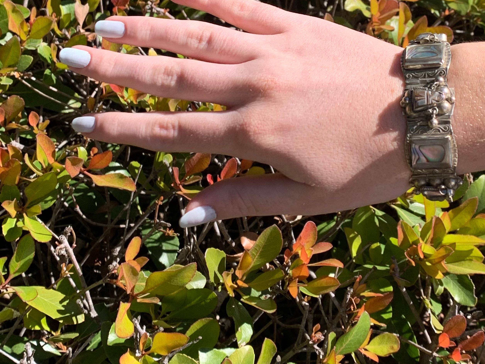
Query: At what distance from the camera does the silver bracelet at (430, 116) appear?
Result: 34.3 centimeters
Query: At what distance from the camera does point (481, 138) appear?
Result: 34.5 centimeters
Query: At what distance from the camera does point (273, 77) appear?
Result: 35.1 centimeters
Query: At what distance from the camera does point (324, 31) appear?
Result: 37.4 centimeters
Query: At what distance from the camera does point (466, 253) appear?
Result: 35.8 centimeters
